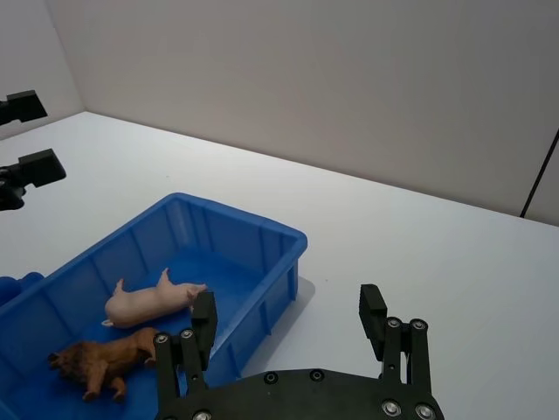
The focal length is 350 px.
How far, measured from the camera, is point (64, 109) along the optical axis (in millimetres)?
833

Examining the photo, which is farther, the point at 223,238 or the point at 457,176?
the point at 457,176

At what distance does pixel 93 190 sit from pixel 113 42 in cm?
34.0

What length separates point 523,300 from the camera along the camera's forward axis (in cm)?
33.3

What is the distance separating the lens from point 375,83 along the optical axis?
1.500 ft

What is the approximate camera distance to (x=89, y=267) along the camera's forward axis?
0.319 meters

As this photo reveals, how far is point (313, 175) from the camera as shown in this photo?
0.553 m

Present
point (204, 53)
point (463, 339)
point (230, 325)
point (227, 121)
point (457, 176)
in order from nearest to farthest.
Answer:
point (230, 325), point (463, 339), point (457, 176), point (204, 53), point (227, 121)

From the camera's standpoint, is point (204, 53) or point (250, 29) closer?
point (250, 29)

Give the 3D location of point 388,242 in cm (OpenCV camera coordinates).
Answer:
(13.3, 3.9, 41.5)

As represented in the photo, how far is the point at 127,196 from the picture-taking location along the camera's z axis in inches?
20.98

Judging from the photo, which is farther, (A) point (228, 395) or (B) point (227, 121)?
(B) point (227, 121)

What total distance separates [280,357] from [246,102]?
431mm

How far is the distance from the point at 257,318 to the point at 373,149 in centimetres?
32.7

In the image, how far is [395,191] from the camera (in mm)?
505

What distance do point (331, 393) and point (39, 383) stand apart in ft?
0.982

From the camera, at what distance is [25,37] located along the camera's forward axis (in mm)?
724

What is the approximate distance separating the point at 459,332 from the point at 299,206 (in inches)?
9.84

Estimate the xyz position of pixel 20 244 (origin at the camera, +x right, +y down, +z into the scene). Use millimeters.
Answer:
(-342, 45, 452)

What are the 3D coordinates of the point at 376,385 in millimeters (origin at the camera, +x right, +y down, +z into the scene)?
(31, 55, 107)

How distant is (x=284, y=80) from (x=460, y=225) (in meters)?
0.326

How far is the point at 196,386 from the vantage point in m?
0.123

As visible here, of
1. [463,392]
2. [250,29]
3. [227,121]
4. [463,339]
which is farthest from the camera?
[227,121]
